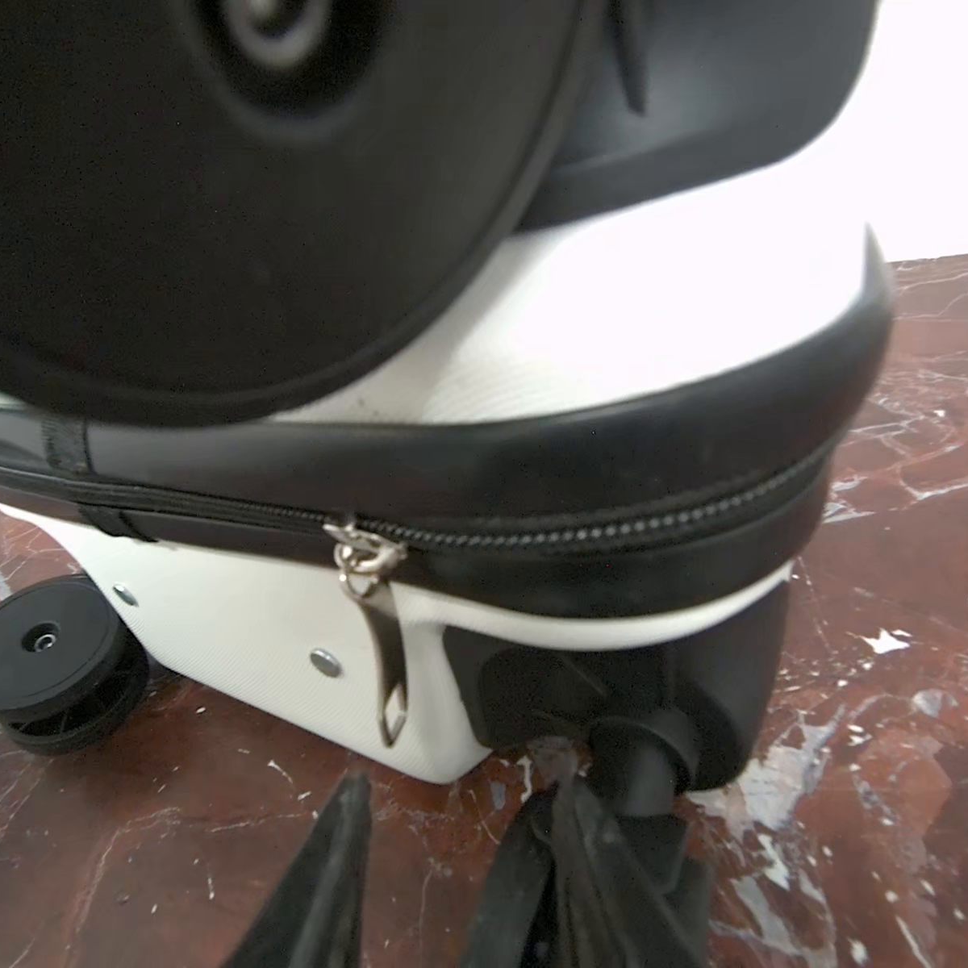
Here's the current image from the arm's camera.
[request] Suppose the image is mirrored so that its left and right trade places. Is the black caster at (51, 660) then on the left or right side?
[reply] Right
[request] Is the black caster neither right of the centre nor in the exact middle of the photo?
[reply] Yes
